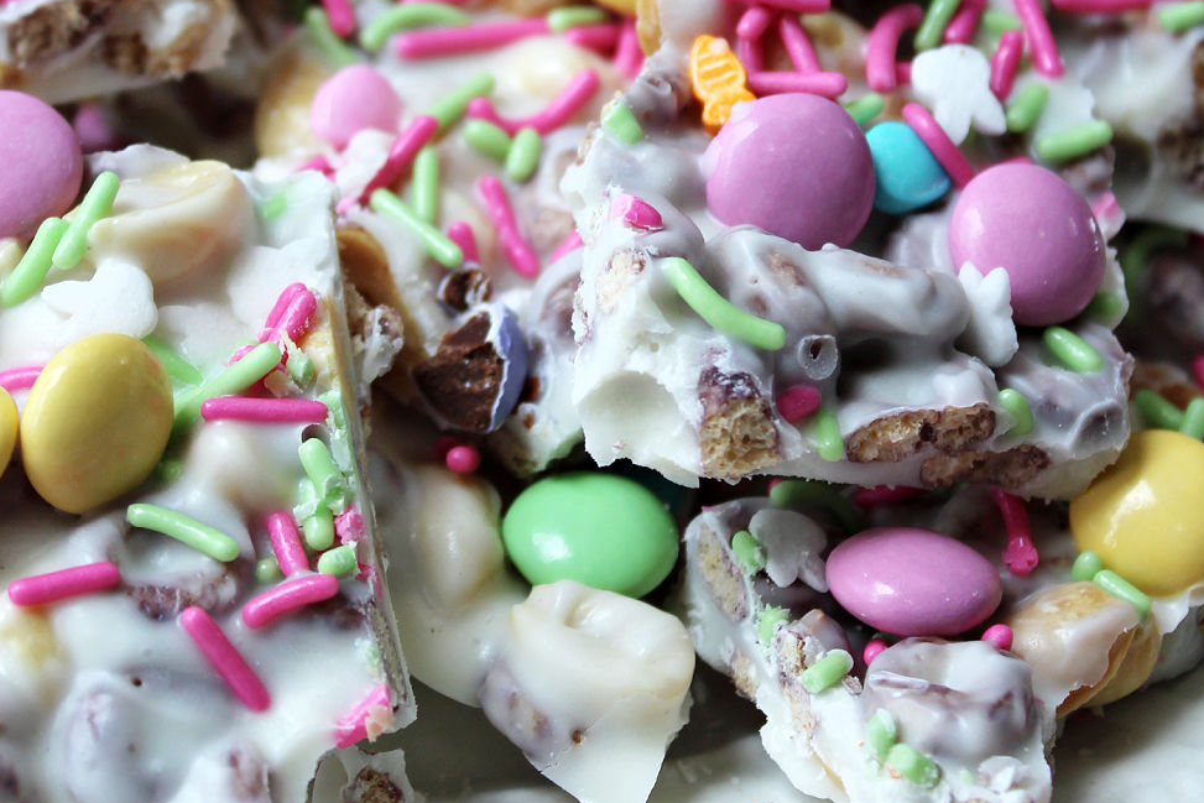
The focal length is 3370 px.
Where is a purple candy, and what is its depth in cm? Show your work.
Pixel: (1028, 239)
Opposite edges: (975, 173), (1087, 306)
Size in pixels = √((1087 − 975)² + (306 − 173)²) = 174 px
True size ≈ 1.3 cm
Depth = focal length × true size ÷ size in pixels = 3370 × 1.3 ÷ 174 = 25.2 cm
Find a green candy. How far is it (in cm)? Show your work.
Pixel: (590, 532)
Opposite edges: (504, 521), (677, 546)
Size in pixels = √((677 − 504)² + (546 − 521)²) = 175 px
True size ≈ 1.3 cm
Depth = focal length × true size ÷ size in pixels = 3370 × 1.3 ÷ 175 = 25.0 cm
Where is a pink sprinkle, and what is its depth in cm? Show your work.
Pixel: (465, 38)
Opposite edges: (395, 45), (546, 29)
Size in pixels = √((546 − 395)² + (45 − 29)²) = 152 px
True size ≈ 1.3 cm
Depth = focal length × true size ÷ size in pixels = 3370 × 1.3 ÷ 152 = 28.8 cm
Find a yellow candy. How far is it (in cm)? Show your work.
Pixel: (97, 423)
Opposite edges: (58, 507), (134, 337)
Size in pixels = √((134 − 58)² + (507 − 337)²) = 186 px
True size ≈ 1.3 cm
Depth = focal length × true size ÷ size in pixels = 3370 × 1.3 ÷ 186 = 23.6 cm
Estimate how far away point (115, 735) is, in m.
0.231
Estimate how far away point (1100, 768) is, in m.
0.243
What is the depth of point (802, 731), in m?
0.240
